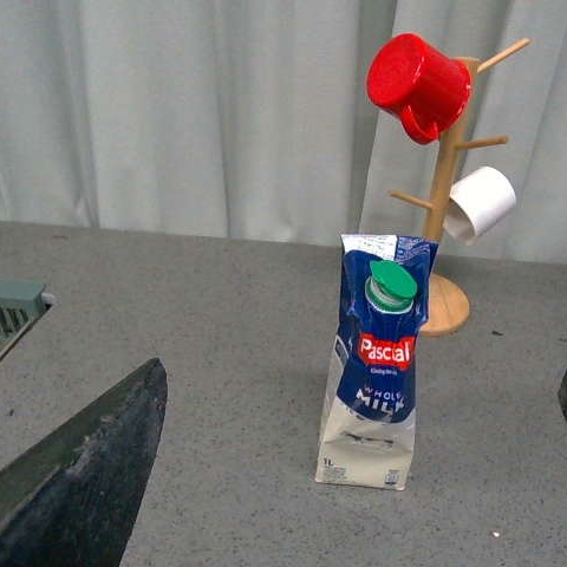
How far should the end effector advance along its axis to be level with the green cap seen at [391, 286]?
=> about 0.174 m
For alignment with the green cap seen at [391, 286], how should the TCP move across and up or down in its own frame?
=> right by 0.037 m, then down by 0.072 m
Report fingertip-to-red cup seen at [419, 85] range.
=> about 0.366 m
